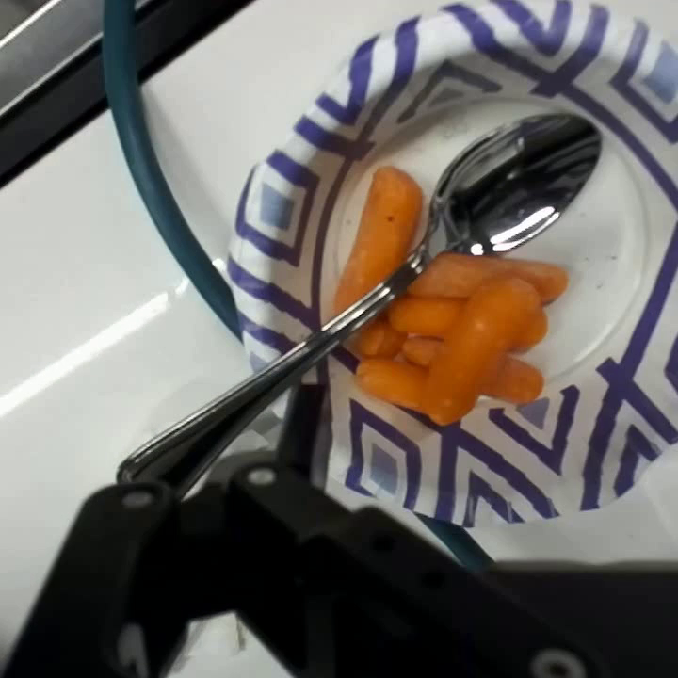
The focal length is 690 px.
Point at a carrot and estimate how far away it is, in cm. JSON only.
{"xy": [504, 302], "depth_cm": 20.2}
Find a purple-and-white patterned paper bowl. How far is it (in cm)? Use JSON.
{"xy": [663, 238], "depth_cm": 20.9}
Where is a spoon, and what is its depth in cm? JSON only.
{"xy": [512, 180], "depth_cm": 20.4}
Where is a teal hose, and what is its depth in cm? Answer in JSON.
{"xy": [119, 53], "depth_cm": 19.4}
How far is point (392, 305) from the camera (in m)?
0.214
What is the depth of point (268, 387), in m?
0.187
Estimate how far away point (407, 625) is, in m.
0.079
